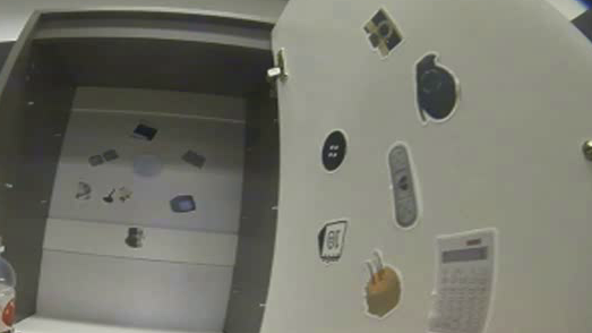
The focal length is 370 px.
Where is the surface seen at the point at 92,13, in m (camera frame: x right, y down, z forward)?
(-0.285, -0.294, 0.462)

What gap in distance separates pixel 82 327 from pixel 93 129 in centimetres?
45.8

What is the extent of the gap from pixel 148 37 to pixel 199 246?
440 millimetres

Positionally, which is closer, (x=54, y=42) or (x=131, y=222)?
(x=54, y=42)

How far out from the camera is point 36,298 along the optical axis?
50.0 centimetres

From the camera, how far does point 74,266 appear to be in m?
0.555

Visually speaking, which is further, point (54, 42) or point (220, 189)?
point (220, 189)

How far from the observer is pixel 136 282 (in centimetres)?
59.2

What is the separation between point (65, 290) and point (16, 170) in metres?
0.304

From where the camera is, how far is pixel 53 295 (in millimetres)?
521

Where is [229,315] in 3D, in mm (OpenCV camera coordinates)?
(-107, 309, 606)

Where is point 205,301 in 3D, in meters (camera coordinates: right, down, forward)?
(-0.161, 0.294, 0.630)

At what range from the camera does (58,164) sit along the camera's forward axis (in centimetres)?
60.3

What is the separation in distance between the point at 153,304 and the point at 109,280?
0.102 m

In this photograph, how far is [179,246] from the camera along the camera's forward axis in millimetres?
645

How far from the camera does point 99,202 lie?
61.3 cm

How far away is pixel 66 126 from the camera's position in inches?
24.99

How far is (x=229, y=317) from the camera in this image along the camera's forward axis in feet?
1.981

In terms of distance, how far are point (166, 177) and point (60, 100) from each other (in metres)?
0.280

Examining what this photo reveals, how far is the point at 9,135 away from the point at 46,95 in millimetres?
161
